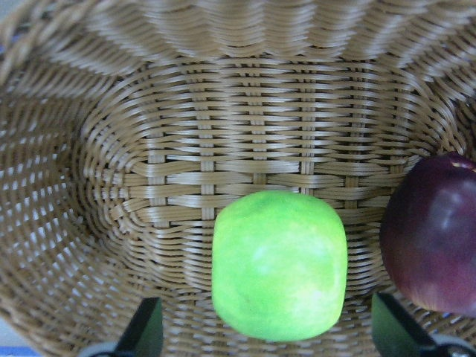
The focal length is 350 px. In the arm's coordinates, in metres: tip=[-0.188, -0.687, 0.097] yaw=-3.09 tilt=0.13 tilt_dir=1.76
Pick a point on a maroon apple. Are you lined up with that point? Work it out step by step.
Maroon apple: at (428, 222)
Going straight down, the gripper lands at: (263, 294)
Error right in the image ~ 0.089 m
Error up in the image ~ 0.027 m
Image right, in the arm's axes = (cos(yaw), sin(yaw)) = (cos(-3.09), sin(-3.09)) = (-0.999, -0.052)
Image up, in the arm's axes = (-sin(yaw), cos(yaw)) = (0.052, -0.999)
Move = error right * image right + error up * image up = 0.089 * (-0.999, -0.052) + 0.027 * (0.052, -0.999) = (-0.088, -0.032) m
Target = tip + move = (-0.188, -0.687) + (-0.088, -0.032) = (-0.276, -0.719) m
Distance to move = sqrt((-0.088)**2 + (-0.032)**2) = 0.094 m
Lined up (within 0.02 m)? 0.094 >= 0.02, so no
